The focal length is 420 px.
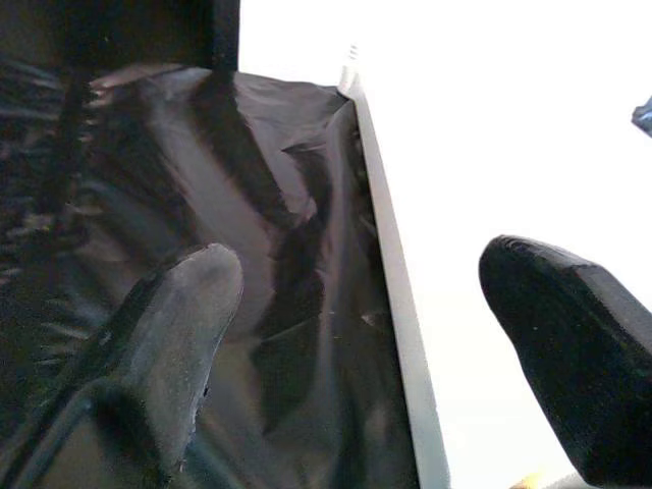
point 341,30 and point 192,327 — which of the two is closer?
point 192,327

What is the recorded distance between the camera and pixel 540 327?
0.258ft

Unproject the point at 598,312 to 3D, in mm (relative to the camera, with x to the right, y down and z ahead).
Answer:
(42, 11, 65)

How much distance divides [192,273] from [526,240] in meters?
0.068

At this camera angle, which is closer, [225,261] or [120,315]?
[120,315]

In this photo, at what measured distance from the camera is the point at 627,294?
6.7 cm

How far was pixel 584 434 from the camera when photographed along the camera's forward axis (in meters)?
0.067

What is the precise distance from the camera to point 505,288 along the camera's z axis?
3.51 inches

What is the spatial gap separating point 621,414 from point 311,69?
1.651 feet

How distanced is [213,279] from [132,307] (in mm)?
21

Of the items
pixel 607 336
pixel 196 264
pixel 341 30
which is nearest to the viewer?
pixel 607 336

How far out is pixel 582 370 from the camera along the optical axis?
2.68 inches

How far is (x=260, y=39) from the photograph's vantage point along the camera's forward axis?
1.545ft

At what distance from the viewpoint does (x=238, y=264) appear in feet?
0.356

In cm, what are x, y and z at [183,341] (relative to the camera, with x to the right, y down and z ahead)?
(-2.5, 1.7, 7.2)

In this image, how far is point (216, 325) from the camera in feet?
0.295

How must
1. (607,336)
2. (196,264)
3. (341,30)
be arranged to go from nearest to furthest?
1. (607,336)
2. (196,264)
3. (341,30)

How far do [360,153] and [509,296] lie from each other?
1.077ft

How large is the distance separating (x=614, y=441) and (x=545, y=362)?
0.017 m

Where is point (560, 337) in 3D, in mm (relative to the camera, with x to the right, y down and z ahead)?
(41, 17, 72)

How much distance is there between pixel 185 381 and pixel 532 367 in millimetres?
66

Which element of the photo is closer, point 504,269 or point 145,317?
point 145,317

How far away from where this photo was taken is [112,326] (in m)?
0.065
